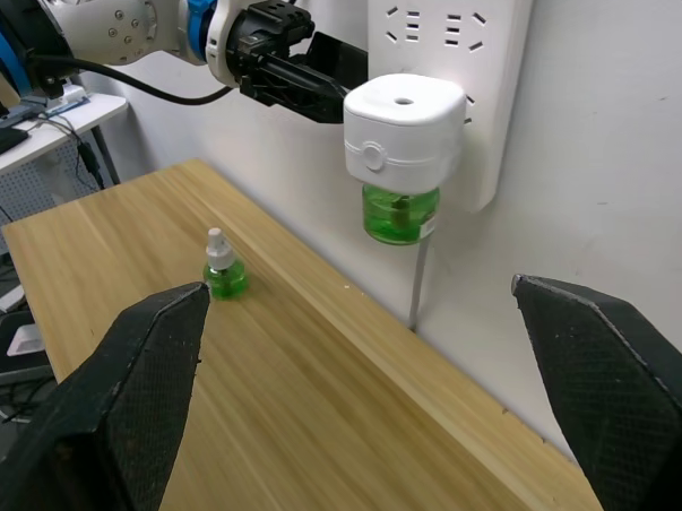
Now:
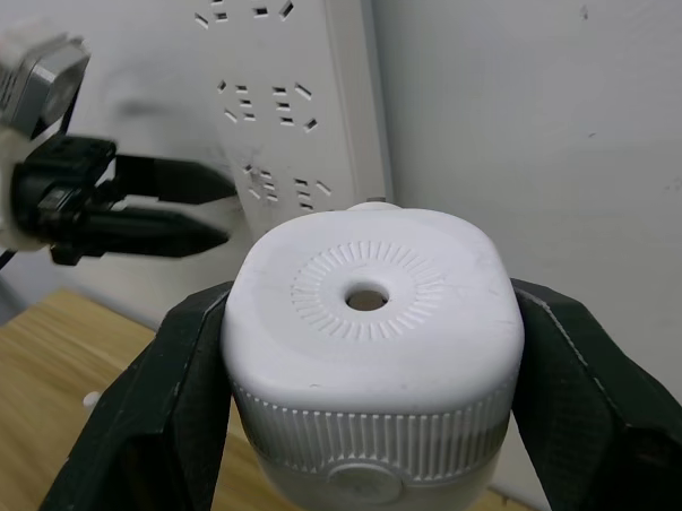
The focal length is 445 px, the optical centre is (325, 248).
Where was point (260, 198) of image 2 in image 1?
hidden
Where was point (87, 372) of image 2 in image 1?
[206, 223]
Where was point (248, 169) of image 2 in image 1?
hidden
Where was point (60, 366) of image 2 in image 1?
[187, 214]
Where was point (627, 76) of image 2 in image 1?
out of view
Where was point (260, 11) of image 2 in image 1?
out of view
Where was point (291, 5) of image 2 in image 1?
out of view
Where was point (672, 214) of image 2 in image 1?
out of view
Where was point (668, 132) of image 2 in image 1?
out of view
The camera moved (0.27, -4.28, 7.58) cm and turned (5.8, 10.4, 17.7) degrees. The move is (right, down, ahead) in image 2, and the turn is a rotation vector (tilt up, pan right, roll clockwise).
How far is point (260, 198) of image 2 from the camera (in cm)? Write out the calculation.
Same point in image 1: hidden, so can't triangulate
Depth ≈ 24.4 cm
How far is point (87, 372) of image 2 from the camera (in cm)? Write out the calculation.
Same point in image 1: (206, 223)
Lens distortion: small
Corrected for the turn = (206, 223) rotated by (-5.8, -10.4, -17.7) degrees = (120, 320)
Disparity in y = 320 − 372 = -52 px
Pixels from centre = 320 − 248 = 72 px
Depth = (focal length × move down − pixels from centre × move ahead) / disparity = (445 × (-4.28) − 72 × 7.58) / (-52) = (-1904.6 − 545.76) / (-52) = -2450.36 / (-52) = 47.1 cm
